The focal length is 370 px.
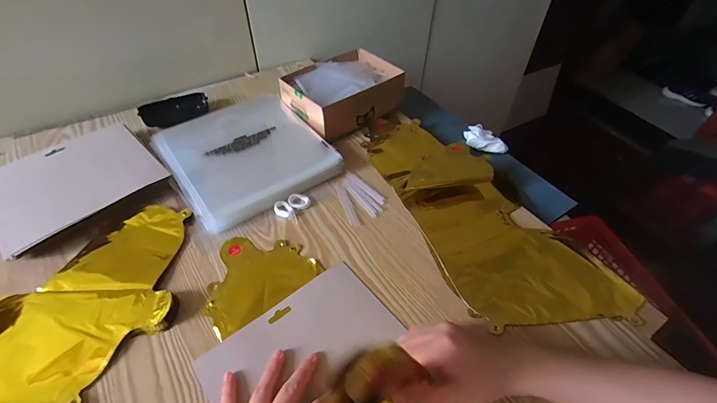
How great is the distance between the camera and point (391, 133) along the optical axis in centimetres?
64.0

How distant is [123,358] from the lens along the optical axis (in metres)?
0.375

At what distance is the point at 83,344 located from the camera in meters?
0.376

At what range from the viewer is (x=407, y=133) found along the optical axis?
0.639 metres

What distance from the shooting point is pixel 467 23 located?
1306 millimetres

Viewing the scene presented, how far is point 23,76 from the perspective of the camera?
0.585 metres

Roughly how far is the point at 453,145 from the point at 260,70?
17.73 inches

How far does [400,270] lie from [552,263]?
0.627ft

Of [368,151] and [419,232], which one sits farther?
[368,151]

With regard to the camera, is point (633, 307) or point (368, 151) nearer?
point (633, 307)

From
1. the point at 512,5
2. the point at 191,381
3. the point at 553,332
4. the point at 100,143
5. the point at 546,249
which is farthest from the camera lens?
the point at 512,5

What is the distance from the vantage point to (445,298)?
0.428 m

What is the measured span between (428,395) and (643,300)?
1.003 ft

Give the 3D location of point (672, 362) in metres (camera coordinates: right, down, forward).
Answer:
(0.325, 0.167, 0.379)

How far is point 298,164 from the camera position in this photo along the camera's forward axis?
553 mm

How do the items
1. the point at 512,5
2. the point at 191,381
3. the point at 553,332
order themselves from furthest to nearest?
the point at 512,5, the point at 553,332, the point at 191,381

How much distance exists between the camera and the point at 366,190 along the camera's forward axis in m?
0.540

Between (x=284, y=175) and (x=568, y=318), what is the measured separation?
1.341 feet

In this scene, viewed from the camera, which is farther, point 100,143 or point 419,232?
point 100,143

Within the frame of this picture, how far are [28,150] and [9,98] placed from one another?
8.8 cm

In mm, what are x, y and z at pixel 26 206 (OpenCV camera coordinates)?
(-442, 7, 486)

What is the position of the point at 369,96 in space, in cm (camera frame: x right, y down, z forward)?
(1.8, -17.8, 62.0)

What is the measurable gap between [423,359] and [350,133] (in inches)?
16.82
